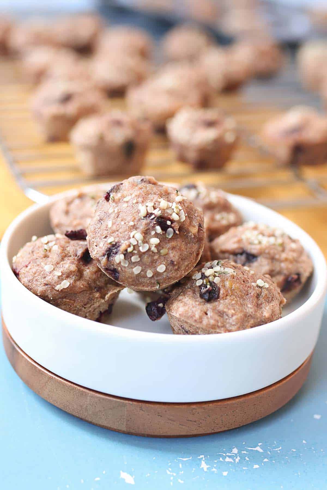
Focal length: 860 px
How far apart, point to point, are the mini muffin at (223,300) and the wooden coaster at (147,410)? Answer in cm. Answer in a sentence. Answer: The mini muffin at (223,300) and the wooden coaster at (147,410) are 5.3 cm apart.
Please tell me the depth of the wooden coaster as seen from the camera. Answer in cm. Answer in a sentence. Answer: Relative to the camera, the wooden coaster sits at a depth of 33.6 cm.
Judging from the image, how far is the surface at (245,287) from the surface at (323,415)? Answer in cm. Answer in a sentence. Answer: Taking depth into account, the surface at (245,287) and the surface at (323,415) are 6.4 cm apart.
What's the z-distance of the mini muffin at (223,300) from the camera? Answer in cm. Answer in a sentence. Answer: The mini muffin at (223,300) appears at a camera distance of 34.4 cm.
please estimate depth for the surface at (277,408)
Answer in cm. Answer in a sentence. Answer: The camera sees the surface at (277,408) at a depth of 35.7 cm.
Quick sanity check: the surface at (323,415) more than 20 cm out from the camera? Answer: Yep.
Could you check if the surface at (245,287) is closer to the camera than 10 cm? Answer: Nope.
